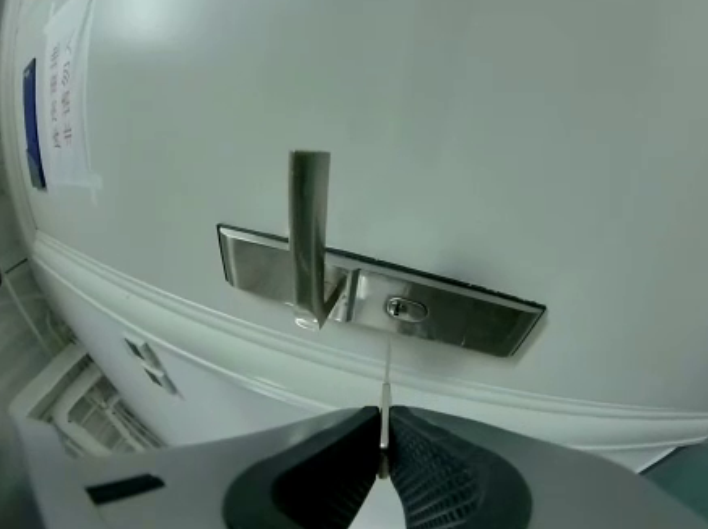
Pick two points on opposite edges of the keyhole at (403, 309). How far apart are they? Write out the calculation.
Physical span ≈ 3.8 cm
Endpoints: (384, 305), (426, 315)
Span in pixels = √((426 - 384)² + (315 - 305)²) = 43 px
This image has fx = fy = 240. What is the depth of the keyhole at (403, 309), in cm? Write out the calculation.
Distance from the camera = focal length · physical span / span in pixels = 240 · 3.8 / 43 = 21.2 cm
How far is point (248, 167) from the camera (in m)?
0.17
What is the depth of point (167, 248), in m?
0.24
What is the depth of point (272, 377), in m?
0.30
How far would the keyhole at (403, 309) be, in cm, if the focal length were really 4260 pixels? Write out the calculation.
Distance from the camera = focal length · physical span / span in pixels = 4260 · 3.8 / 43 = 376.5 cm
